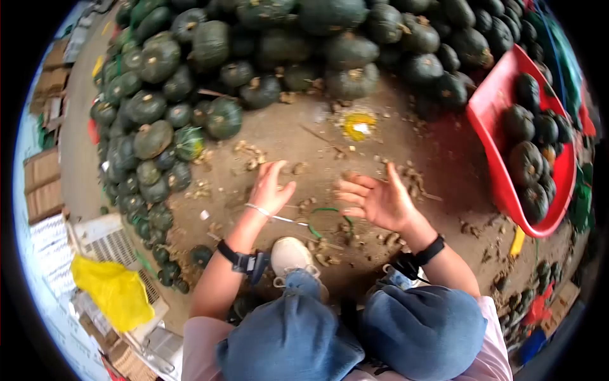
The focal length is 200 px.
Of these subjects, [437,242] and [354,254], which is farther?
[354,254]

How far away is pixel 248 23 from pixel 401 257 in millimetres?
518

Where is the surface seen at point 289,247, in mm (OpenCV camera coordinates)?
(-57, 154, 475)

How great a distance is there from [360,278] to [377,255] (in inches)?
3.56

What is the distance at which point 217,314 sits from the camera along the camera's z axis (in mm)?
237

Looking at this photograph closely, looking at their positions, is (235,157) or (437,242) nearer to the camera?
(437,242)

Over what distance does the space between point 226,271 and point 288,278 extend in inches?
6.88

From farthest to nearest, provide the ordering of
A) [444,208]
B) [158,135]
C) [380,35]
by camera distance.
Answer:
[444,208] → [158,135] → [380,35]

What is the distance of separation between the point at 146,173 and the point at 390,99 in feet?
2.19

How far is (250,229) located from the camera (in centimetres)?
33.6

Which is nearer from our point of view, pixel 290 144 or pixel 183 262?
pixel 290 144

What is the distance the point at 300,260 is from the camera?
47.5 cm

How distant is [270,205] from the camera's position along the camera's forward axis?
360mm

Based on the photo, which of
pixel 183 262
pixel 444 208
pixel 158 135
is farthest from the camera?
pixel 183 262

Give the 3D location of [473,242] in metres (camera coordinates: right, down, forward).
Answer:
(0.528, 0.183, 0.455)

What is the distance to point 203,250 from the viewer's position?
501 millimetres

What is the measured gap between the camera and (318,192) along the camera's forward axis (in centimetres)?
47.6

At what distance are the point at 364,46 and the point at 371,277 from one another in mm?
574

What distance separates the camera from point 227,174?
0.49 meters

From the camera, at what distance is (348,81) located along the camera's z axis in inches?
14.04

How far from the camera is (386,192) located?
1.078ft

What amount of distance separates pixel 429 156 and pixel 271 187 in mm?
385

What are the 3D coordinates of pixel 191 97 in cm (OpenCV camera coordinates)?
(-31.7, -23.3, 40.0)
